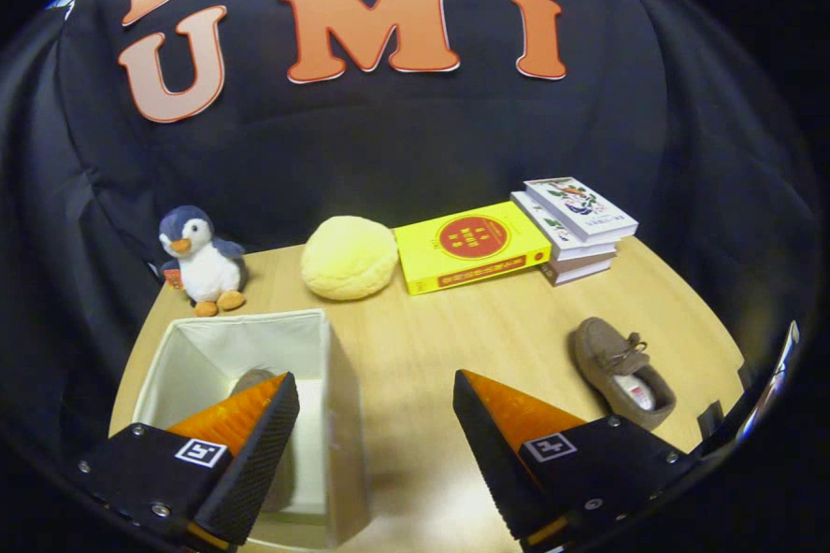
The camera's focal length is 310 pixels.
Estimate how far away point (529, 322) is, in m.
0.43
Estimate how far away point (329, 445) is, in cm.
17.6
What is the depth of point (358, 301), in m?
0.52
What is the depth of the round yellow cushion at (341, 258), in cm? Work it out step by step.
True span ≈ 16.1 cm
Opposite edges: (300, 258), (399, 258)
Apparent span = 399 - 300 = 99 px
Distance from the camera = focal length * true span / apparent span = 310 * 16.1 / 99 = 50.4 cm
